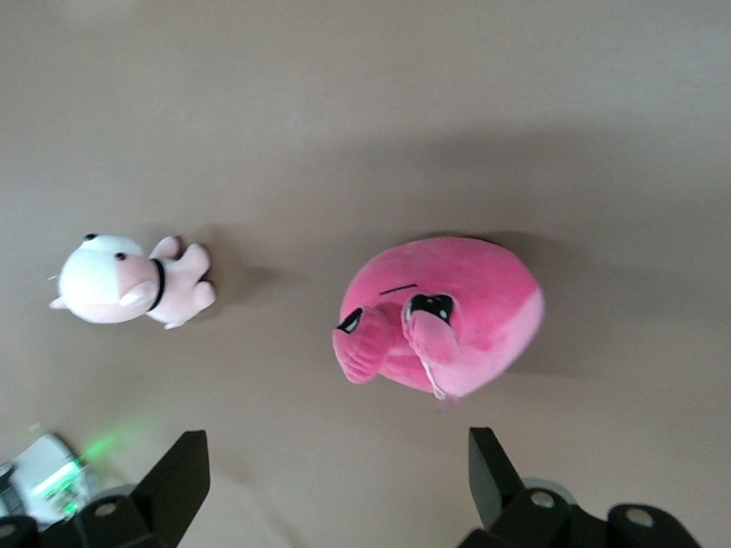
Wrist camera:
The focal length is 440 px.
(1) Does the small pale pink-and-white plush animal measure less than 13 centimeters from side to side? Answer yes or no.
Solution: yes
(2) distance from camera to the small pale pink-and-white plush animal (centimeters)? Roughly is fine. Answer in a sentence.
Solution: The depth at the small pale pink-and-white plush animal is 52 centimeters.
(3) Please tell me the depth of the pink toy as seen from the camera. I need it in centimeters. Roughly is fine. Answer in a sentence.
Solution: The pink toy sits 31 centimeters from the camera.
